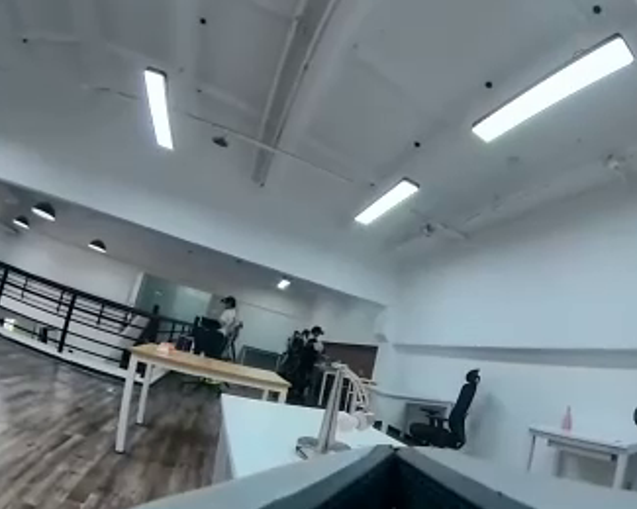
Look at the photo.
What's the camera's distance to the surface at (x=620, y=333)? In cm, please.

155.0 cm

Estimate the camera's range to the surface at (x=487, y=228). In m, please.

3.554 m

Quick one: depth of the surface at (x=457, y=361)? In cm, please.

333.0 cm

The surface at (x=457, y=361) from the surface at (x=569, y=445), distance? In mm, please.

2008 mm

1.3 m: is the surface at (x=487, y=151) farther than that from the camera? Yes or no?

Yes

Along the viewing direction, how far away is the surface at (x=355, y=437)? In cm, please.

90.4 cm

